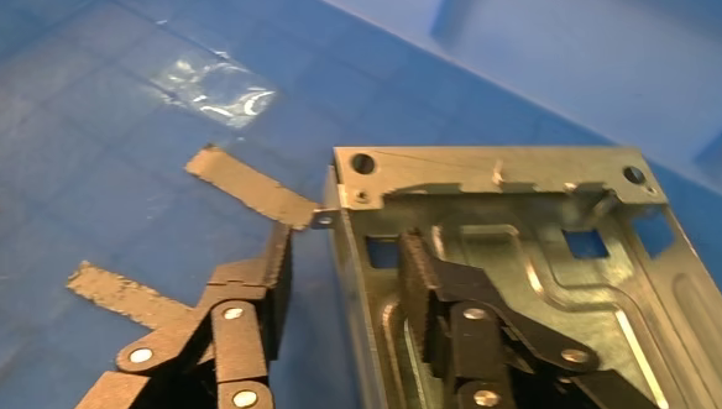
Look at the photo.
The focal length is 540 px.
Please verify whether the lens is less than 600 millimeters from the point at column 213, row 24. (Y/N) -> Y
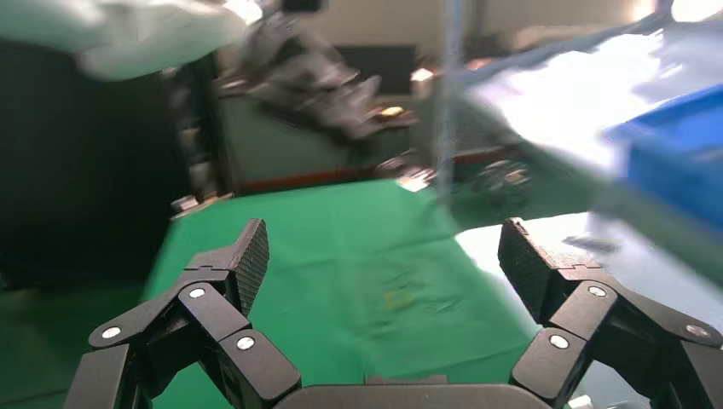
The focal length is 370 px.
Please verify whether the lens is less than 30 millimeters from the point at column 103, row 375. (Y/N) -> N
